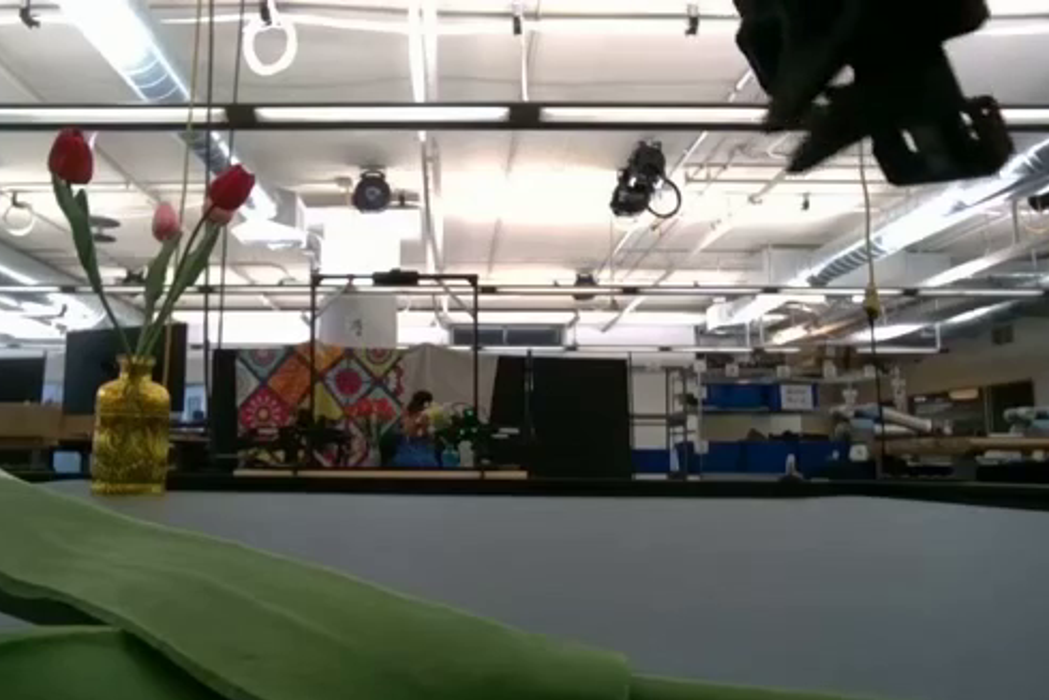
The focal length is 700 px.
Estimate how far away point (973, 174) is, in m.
0.344
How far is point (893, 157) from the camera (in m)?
0.375
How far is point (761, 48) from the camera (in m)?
0.382
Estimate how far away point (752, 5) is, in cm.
37.3
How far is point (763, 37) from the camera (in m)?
0.377
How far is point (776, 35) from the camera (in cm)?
37.3
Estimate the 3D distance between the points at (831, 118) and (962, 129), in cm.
8.2
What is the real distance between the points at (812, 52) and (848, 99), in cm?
4.4
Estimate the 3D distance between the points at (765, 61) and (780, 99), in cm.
10.3
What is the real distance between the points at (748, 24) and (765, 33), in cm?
1.0
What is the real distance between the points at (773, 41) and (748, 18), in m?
0.020
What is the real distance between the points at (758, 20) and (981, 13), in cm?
9.9
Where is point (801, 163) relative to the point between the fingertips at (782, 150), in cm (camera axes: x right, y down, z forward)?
0.9, 0.5, 0.2
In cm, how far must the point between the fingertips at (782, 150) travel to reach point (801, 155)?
1.3
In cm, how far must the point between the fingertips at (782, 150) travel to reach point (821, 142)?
1.9
